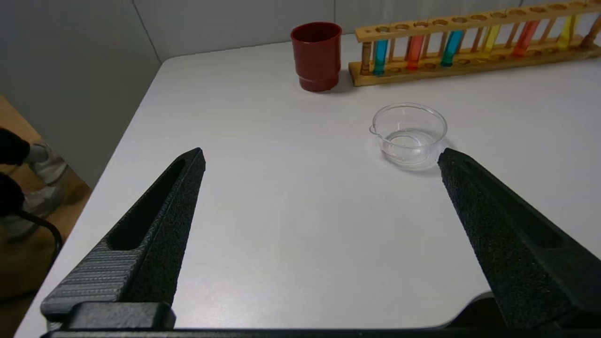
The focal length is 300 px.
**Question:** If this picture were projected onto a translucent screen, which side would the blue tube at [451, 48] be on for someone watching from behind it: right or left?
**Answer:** left

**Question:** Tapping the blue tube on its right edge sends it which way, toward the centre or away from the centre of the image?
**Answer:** toward the centre

